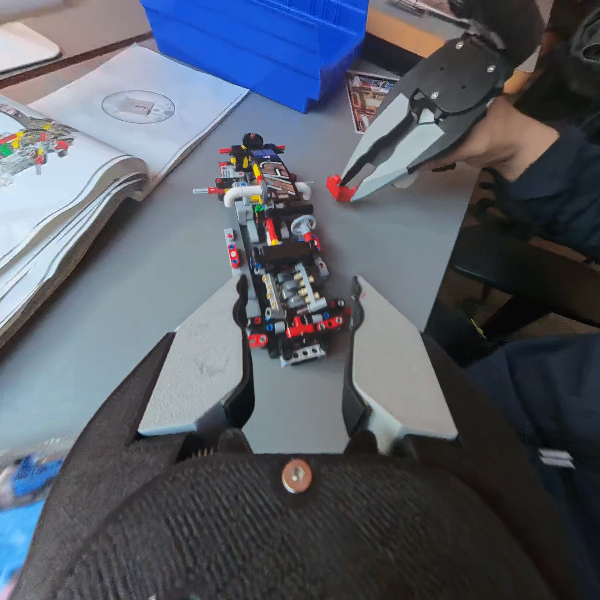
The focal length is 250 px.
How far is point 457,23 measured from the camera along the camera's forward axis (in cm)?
47.5

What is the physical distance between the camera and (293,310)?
20.6cm

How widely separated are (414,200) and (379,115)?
11.7 centimetres

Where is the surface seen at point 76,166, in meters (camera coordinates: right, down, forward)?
(-0.200, -0.119, 0.225)

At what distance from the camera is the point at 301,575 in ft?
0.13

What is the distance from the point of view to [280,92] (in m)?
0.38

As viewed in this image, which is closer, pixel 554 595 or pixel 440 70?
pixel 554 595

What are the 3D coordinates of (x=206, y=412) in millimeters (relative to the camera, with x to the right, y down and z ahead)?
(-24, 29, 65)

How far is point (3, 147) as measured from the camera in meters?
0.22

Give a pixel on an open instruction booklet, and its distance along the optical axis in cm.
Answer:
(65, 182), 22.2 cm

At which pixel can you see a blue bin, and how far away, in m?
(259,42), 0.334 m

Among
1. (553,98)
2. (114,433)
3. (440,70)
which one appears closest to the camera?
(114,433)

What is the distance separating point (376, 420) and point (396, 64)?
2.270 ft

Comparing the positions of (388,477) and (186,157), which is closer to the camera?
(388,477)

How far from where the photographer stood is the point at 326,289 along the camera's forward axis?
0.26 meters

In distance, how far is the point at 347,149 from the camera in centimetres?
36.6

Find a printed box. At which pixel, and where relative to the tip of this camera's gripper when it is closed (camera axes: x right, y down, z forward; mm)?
[367, 94], offset (120, -352, 297)

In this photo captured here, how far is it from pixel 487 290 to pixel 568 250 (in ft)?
1.38

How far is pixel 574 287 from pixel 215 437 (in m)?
0.48

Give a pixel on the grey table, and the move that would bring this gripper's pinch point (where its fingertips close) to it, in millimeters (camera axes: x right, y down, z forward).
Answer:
[130,292], offset (-150, 8, 70)

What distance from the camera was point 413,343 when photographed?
8.7 cm
